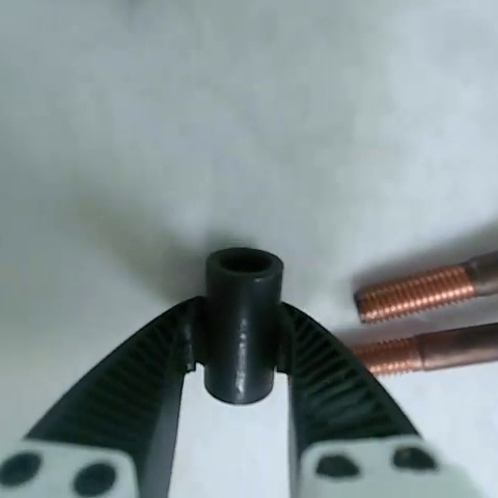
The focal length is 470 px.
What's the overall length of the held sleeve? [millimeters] 44 mm.
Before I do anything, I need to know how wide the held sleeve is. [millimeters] 20 mm.
